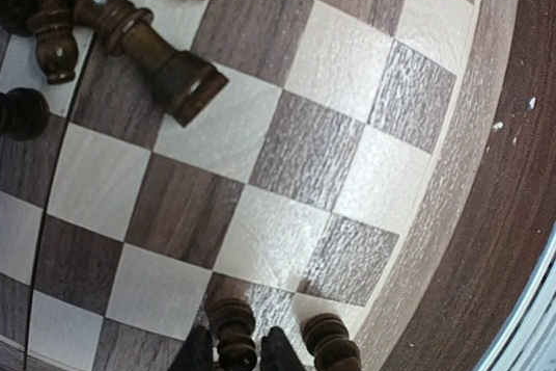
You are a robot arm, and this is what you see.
Compute the distance between the fingertips and the dark pawn @ <15, 114>. I need it in mm. Answer in JSON.
Answer: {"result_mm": 89}
